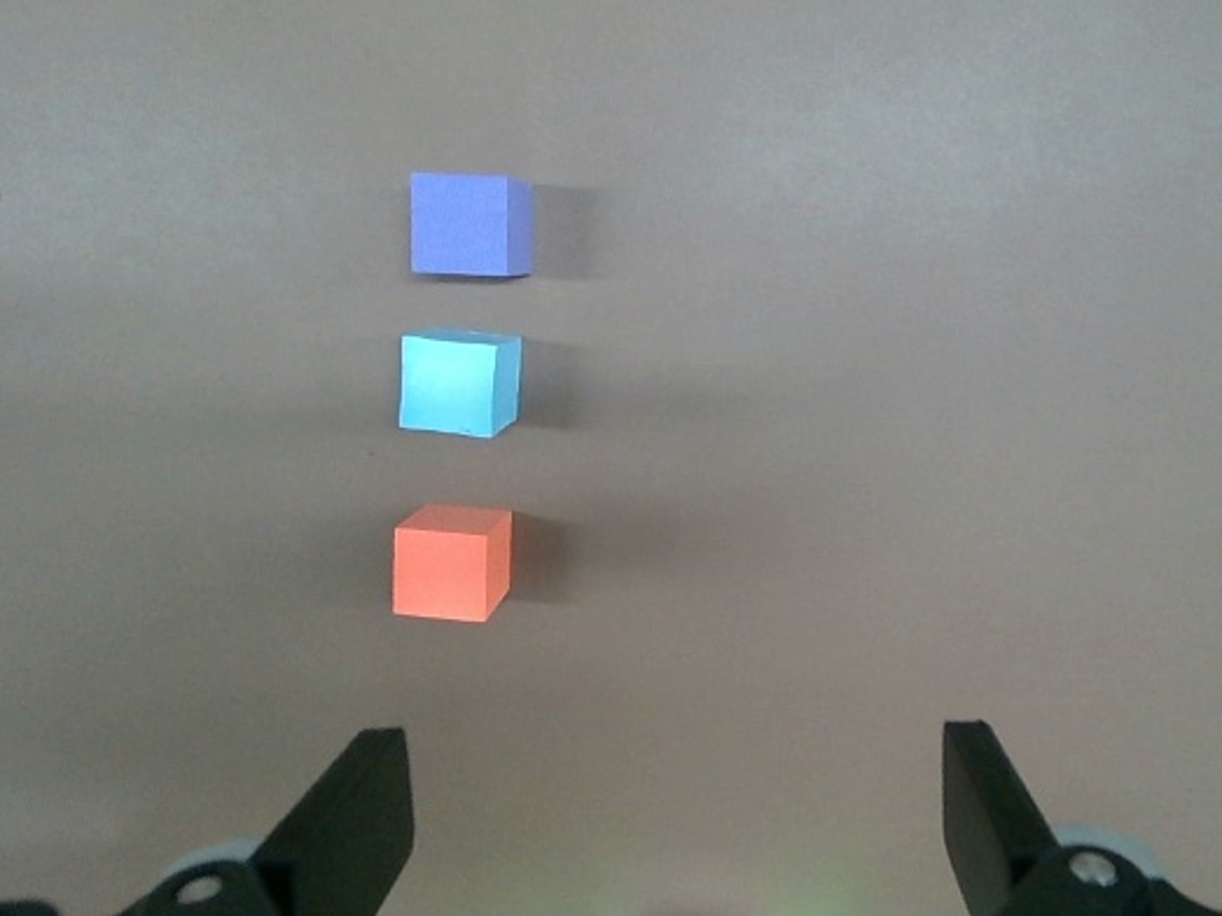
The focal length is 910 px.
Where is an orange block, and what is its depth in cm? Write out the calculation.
Pixel: (454, 552)
Edge pixels: (396, 563), (510, 563)
Size in pixels = 510 − 396 = 114 px
Physical size ≈ 7.4 cm
Distance = focal length × physical size ÷ size in pixels = 910 × 7.4 ÷ 114 = 59.1 cm
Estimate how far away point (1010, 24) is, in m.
0.569
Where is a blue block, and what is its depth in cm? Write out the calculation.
Pixel: (468, 218)
Edge pixels: (412, 225), (531, 225)
Size in pixels = 531 − 412 = 119 px
Physical size ≈ 7.3 cm
Distance = focal length × physical size ÷ size in pixels = 910 × 7.3 ÷ 119 = 55.8 cm
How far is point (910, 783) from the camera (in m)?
0.672
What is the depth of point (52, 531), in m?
0.657
